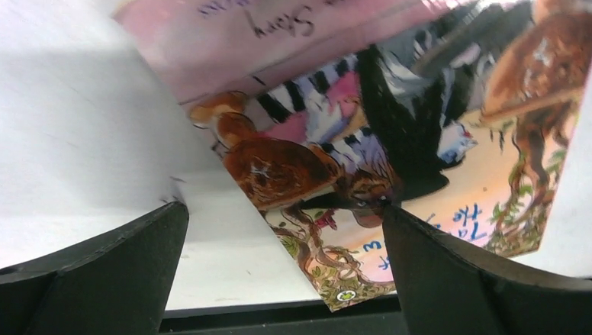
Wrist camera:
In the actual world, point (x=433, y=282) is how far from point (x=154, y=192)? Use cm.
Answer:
11.4
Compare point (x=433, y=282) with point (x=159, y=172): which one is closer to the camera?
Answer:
point (x=433, y=282)
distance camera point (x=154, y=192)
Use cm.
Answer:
14.2
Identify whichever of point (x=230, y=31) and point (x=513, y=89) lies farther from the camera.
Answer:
point (x=513, y=89)
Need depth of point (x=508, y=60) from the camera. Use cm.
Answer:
11.1
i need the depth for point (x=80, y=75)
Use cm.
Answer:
10.3
